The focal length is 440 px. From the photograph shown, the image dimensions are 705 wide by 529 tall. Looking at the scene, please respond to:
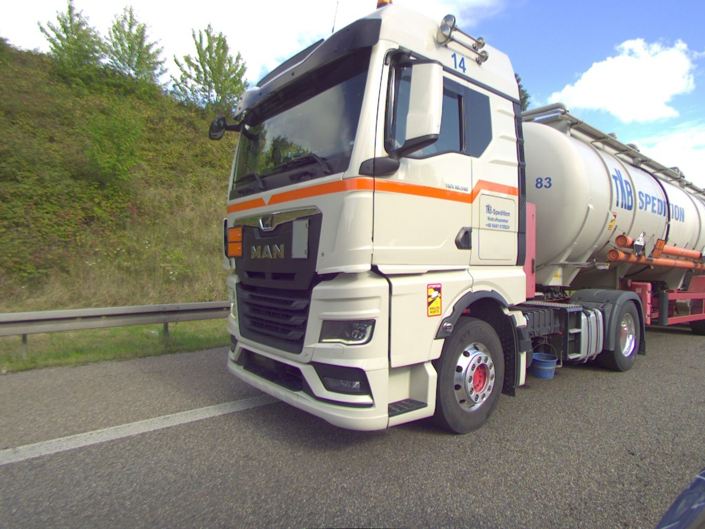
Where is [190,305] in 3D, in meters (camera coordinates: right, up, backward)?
(-2.84, -0.69, -7.72)

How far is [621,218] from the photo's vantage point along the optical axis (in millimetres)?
6404

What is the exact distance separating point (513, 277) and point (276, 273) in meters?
2.24

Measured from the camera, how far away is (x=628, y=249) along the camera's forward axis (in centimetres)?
632

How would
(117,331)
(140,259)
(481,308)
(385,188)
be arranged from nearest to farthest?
(385,188)
(481,308)
(117,331)
(140,259)

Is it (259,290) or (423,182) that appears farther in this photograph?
(259,290)

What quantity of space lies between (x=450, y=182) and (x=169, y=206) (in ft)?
43.8

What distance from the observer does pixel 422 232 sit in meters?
3.39

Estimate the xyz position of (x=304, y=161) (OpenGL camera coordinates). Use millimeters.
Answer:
(-388, 808, -3553)

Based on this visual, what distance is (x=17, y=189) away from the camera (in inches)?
428

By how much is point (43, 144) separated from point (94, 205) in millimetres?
3560

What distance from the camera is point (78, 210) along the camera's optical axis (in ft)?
38.2

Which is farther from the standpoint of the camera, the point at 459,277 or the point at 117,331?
the point at 117,331

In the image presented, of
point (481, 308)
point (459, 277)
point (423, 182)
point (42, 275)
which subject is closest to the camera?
point (423, 182)

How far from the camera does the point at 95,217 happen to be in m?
12.4

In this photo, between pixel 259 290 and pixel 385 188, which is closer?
pixel 385 188

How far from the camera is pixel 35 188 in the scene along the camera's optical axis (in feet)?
36.2

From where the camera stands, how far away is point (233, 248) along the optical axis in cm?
460

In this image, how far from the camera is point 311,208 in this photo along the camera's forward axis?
3.43m

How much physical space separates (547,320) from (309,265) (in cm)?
305

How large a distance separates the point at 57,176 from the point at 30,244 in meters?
2.79

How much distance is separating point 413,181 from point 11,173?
12.2 meters

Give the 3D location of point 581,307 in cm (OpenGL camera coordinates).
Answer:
(274, -49, -521)
